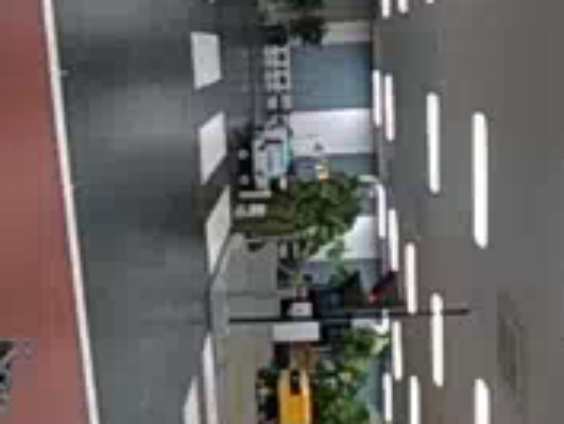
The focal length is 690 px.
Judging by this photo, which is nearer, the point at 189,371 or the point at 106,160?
the point at 106,160

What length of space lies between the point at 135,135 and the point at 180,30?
2038 millimetres

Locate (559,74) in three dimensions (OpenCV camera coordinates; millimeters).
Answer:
(1807, -895, 4402)

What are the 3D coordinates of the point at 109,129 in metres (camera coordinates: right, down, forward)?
(-0.968, -0.471, 3.880)

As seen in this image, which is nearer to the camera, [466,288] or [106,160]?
[106,160]

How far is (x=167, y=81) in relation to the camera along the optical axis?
5480 millimetres

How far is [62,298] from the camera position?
10.119ft

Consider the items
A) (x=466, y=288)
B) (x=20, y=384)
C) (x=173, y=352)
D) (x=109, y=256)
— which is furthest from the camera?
(x=466, y=288)

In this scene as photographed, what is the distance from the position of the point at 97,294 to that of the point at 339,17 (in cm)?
848.2

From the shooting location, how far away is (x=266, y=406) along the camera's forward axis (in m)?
10.190

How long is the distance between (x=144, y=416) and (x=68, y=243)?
5.251 ft

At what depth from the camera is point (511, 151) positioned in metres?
5.622

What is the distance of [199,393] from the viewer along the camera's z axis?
20.058 feet

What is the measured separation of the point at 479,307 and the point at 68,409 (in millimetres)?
4967

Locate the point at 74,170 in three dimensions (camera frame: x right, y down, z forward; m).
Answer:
(-0.981, -0.201, 3.283)

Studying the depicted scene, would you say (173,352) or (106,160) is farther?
(173,352)

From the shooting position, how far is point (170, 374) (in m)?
5.112

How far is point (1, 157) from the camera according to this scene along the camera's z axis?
2510 millimetres

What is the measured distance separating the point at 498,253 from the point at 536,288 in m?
1.021

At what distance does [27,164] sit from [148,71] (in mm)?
2245

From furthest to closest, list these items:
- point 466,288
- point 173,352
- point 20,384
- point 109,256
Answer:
1. point 466,288
2. point 173,352
3. point 109,256
4. point 20,384

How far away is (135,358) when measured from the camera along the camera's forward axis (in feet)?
13.767

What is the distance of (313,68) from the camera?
1123.7 cm
